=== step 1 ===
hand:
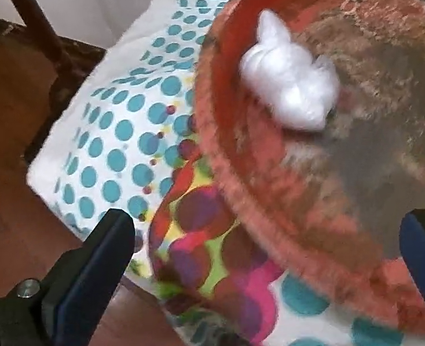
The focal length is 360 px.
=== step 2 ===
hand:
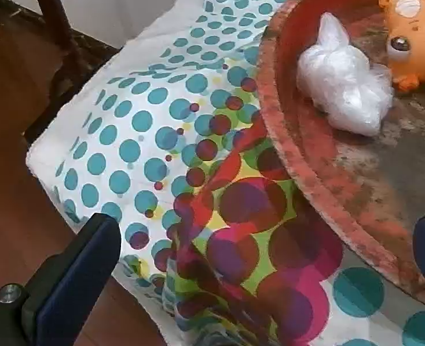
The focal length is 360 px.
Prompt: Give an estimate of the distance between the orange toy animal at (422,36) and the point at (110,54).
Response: 116.9 centimetres

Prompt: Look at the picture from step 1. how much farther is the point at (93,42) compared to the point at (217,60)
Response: 100.5 centimetres

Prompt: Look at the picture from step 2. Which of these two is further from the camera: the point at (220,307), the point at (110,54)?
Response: The point at (110,54)

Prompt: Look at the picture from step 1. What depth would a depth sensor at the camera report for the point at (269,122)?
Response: 21.8 centimetres

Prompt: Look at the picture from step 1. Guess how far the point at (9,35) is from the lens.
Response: 177.6 centimetres

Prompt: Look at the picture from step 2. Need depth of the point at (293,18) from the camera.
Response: 22.4 centimetres

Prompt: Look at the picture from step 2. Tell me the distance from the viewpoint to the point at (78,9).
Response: 117.5 centimetres

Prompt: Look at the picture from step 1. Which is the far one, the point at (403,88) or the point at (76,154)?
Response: The point at (76,154)

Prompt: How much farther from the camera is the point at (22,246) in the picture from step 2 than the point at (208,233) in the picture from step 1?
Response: 72.3 centimetres

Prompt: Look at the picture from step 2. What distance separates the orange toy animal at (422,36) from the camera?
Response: 19.0 centimetres

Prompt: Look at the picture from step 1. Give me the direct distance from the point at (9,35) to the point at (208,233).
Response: 216.0 centimetres

